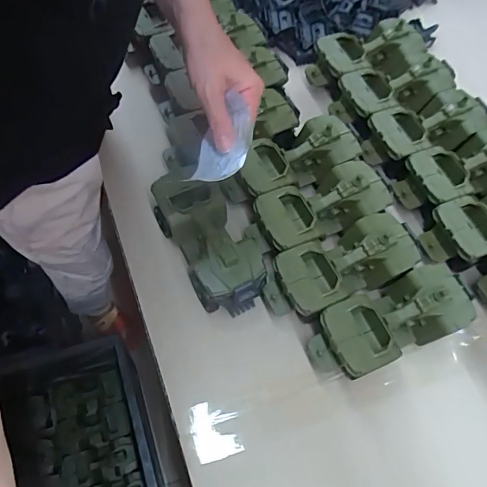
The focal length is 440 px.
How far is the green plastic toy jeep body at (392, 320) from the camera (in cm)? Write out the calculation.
Edge pixels: (309, 358), (463, 286)
Real span ≈ 20.0 cm
Span in pixels = √((463 − 309)² + (358 − 286)²) = 170 px
Depth = focal length × real span ÷ span in pixels = 440 × 20.0 ÷ 170 = 51.8 cm
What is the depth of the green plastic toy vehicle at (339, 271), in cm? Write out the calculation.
Edge pixels: (283, 290), (410, 235)
Real span ≈ 17.1 cm
Span in pixels = √((410 − 283)² + (290 − 235)²) = 138 px
Depth = focal length × real span ÷ span in pixels = 440 × 17.1 ÷ 138 = 54.5 cm
